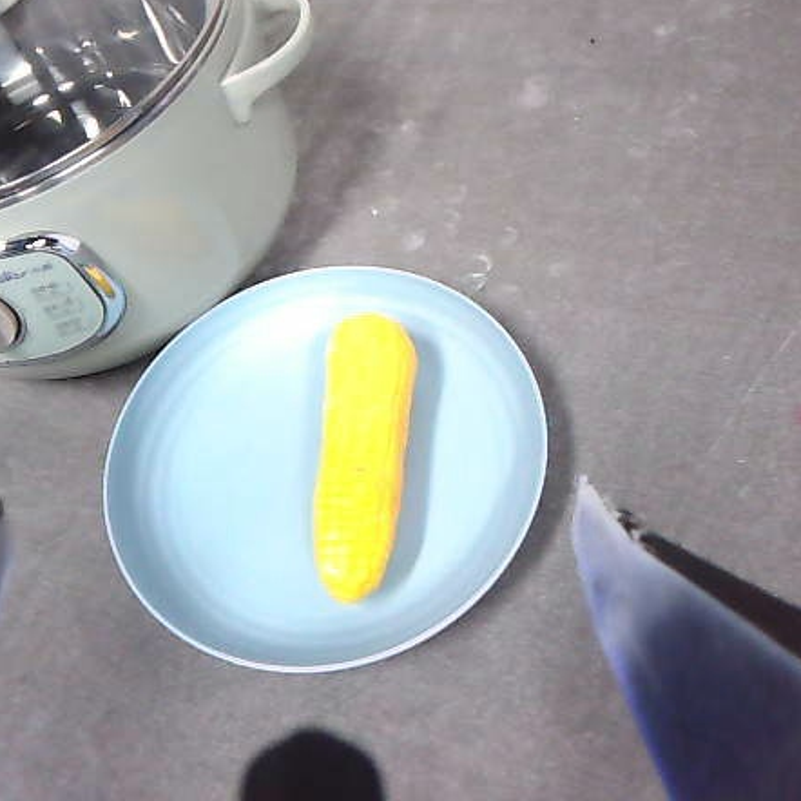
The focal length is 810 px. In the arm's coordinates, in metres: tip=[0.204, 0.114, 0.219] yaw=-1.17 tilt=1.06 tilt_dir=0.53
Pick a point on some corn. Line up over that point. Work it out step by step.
Corn: at (365, 452)
Going straight down, the gripper lands at: (424, 793)
Offset right in the image ≈ -0.009 m
Offset up in the image ≈ 0.118 m
Image right, in the arm's axes = (cos(yaw), sin(yaw)) = (cos(-1.17), sin(-1.17)) = (0.390, -0.921)
Image up, in the arm's axes = (-sin(yaw), cos(yaw)) = (0.921, 0.390)
Move = offset right · image right + offset up · image up = -0.009 · (0.390, -0.921) + 0.118 · (0.921, 0.390) = (0.105, 0.054) m
New position = tip + move = (0.204, 0.114) + (0.105, 0.054) = (0.309, 0.168) m
Length of the move = √(0.105² + 0.054²) = 0.118 m
Lined up already (within 0.02 m)? 0.118 ≥ 0.02, so no
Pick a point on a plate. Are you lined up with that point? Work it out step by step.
Plate: at (211, 475)
Going straight down, the gripper lands at: (424, 793)
Offset right in the image ≈ -0.087 m
Offset up in the image ≈ 0.137 m
Image right, in the arm's axes = (cos(yaw), sin(yaw)) = (cos(-1.17), sin(-1.17)) = (0.390, -0.921)
Image up, in the arm's axes = (-sin(yaw), cos(yaw)) = (0.921, 0.390)
Move = offset right · image right + offset up · image up = -0.087 · (0.390, -0.921) + 0.137 · (0.921, 0.390) = (0.092, 0.134) m
New position = tip + move = (0.204, 0.114) + (0.092, 0.134) = (0.296, 0.248) m
Length of the move = √(0.092² + 0.134²) = 0.163 m
Lined up (within 0.02 m)? 0.163 ≥ 0.02, so no
